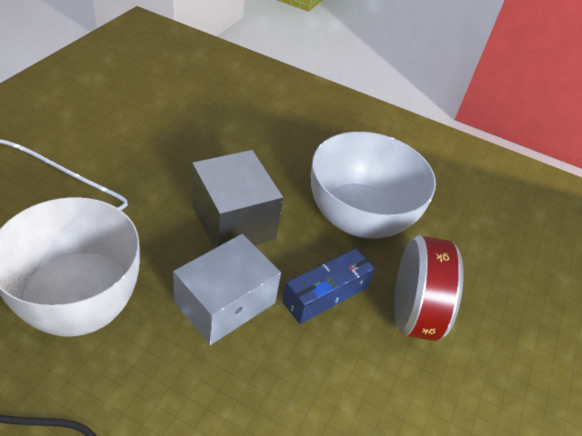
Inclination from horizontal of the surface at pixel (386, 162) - 72°
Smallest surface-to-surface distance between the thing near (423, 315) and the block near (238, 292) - 0.106 metres
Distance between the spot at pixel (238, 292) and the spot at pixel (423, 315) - 0.145 metres
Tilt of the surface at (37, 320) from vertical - 7°
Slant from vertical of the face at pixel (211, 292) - 90°
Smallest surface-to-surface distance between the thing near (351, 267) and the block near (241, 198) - 0.064 metres
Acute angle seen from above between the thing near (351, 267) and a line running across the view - 35°
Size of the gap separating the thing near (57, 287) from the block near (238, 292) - 0.027 metres
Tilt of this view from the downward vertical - 44°
